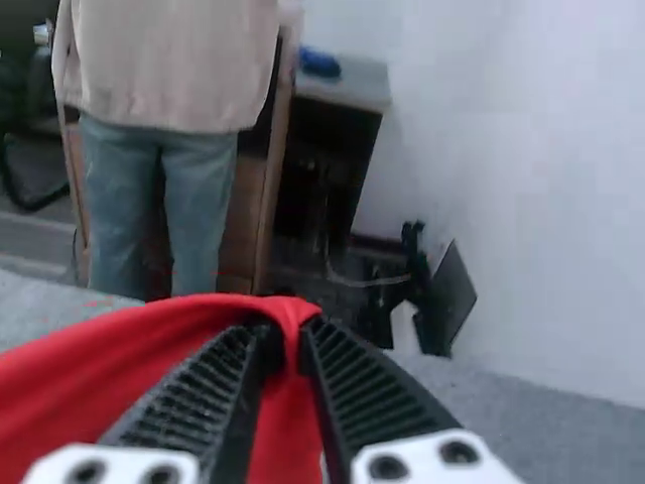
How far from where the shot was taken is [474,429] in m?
0.483

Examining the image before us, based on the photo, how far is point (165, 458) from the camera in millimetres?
72

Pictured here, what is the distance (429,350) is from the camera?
134.5 centimetres

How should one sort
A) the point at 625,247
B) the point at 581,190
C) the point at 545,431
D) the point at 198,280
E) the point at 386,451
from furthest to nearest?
the point at 198,280
the point at 581,190
the point at 625,247
the point at 545,431
the point at 386,451

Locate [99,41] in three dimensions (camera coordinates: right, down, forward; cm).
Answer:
(-39.4, -35.4, 83.4)

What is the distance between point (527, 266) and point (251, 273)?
797mm

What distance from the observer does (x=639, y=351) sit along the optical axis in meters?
0.677

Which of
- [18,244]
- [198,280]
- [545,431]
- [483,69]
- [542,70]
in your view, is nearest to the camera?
[545,431]

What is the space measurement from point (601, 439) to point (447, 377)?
0.173m

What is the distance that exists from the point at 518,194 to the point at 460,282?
34.9 centimetres

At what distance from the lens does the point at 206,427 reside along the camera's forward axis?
0.277ft

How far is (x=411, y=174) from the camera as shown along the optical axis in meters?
1.680

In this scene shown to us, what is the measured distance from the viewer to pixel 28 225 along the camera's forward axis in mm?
1702

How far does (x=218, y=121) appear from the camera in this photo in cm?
96.4

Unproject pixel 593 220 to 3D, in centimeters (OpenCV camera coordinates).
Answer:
(49.3, -3.0, 82.1)

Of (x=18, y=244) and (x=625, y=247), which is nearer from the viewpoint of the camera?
(x=625, y=247)

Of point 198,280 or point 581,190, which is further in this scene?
point 198,280

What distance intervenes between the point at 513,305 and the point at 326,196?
0.883m

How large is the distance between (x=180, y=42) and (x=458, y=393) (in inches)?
29.50

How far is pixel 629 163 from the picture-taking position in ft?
2.465

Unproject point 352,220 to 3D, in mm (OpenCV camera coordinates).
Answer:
(141, -68, 1812)

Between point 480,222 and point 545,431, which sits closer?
point 545,431
